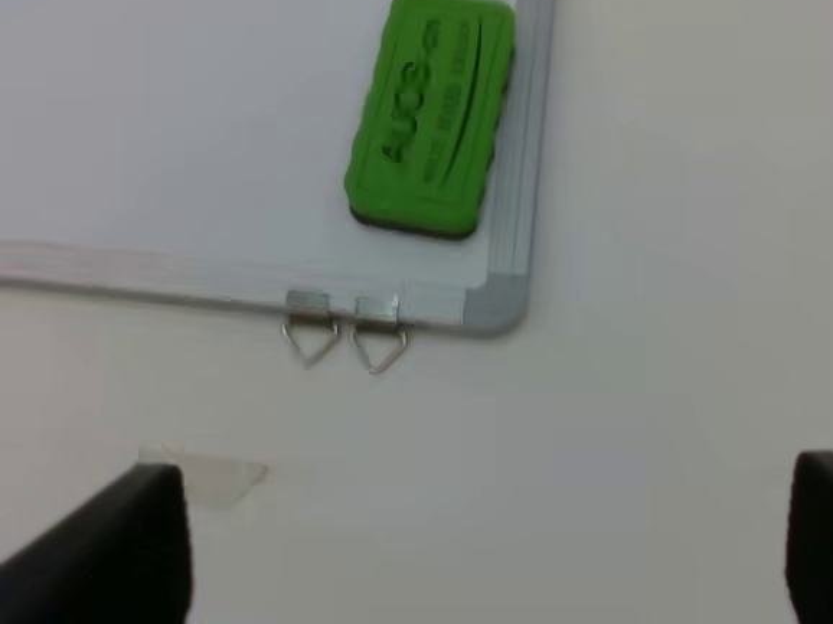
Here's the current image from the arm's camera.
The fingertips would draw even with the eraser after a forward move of twenty-eight centimetres.
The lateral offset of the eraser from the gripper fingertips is one centimetre left.
